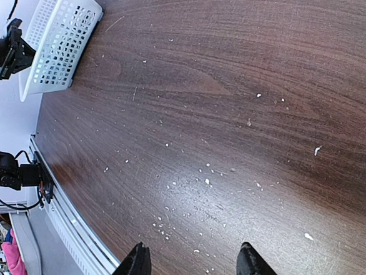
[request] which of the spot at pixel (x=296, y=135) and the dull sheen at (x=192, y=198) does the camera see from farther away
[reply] the dull sheen at (x=192, y=198)
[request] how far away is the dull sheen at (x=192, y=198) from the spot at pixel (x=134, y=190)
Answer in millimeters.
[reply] 89 mm
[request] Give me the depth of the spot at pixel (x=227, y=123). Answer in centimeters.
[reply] 18.7 cm
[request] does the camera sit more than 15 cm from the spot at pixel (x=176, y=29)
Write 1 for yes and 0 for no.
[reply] 1
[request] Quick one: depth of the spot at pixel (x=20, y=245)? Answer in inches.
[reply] 20.2 in
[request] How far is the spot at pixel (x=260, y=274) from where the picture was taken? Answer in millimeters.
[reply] 61 mm
